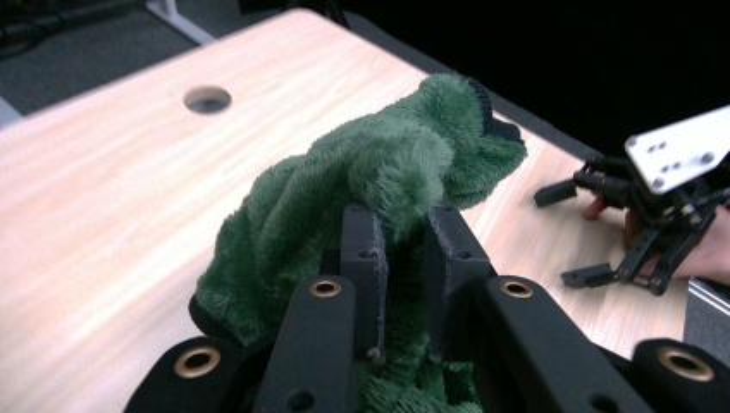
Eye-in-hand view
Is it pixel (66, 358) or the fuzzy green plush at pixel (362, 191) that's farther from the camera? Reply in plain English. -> Pixel (66, 358) is the farther one.
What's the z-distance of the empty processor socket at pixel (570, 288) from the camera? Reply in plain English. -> I can't tell, because I don't see any empty processor socket.
